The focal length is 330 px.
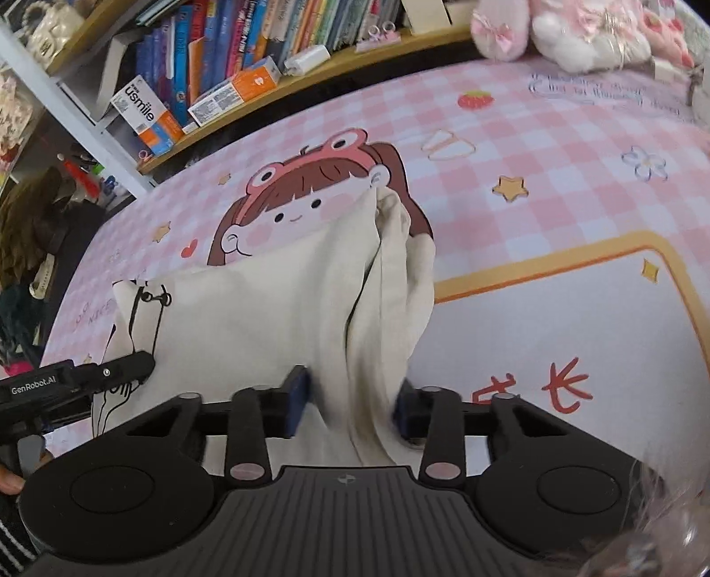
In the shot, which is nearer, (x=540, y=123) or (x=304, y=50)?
(x=540, y=123)

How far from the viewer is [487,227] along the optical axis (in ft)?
0.64

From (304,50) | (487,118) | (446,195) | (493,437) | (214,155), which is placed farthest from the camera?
(214,155)

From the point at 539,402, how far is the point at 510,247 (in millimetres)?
92

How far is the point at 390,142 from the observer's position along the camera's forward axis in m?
0.28

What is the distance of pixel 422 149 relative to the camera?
0.26 metres

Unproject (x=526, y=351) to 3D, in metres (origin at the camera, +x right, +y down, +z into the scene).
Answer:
(0.086, 0.031, 0.149)

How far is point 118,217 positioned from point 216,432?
2.116 ft

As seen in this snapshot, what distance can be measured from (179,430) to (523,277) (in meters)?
0.18

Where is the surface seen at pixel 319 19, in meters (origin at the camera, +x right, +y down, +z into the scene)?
(-0.046, -0.383, 0.358)

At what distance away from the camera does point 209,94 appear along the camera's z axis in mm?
403

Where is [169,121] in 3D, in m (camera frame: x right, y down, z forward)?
(-0.305, -0.281, 0.441)

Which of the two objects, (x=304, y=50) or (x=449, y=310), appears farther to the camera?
(x=304, y=50)

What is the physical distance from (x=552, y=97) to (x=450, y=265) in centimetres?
22.5

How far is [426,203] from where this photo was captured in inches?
8.90

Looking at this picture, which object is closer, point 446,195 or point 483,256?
point 483,256

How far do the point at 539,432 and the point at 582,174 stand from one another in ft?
0.67

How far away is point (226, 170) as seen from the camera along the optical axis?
0.39 m

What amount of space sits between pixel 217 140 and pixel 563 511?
602 millimetres

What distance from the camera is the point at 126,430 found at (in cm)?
6.0

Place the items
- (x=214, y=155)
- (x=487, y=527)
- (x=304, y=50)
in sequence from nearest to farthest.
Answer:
1. (x=487, y=527)
2. (x=304, y=50)
3. (x=214, y=155)

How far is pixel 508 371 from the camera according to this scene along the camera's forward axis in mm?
148

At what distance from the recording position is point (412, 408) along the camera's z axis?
89 mm
